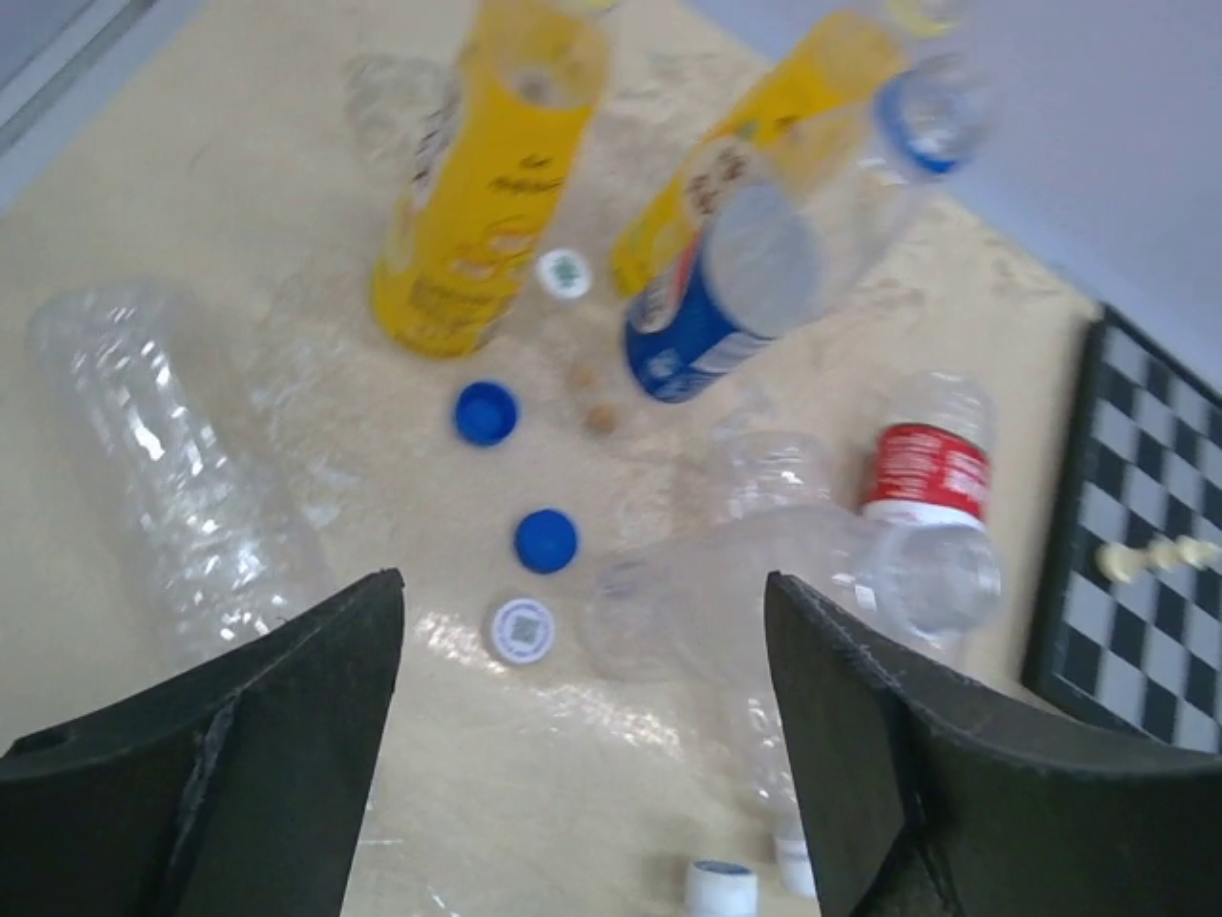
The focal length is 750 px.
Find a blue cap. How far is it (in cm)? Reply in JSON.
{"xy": [545, 539], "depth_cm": 35.0}
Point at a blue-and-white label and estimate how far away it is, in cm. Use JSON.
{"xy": [680, 342], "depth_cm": 29.3}
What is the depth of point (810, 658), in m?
0.113
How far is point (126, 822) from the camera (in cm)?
6.4
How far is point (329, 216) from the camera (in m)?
0.363
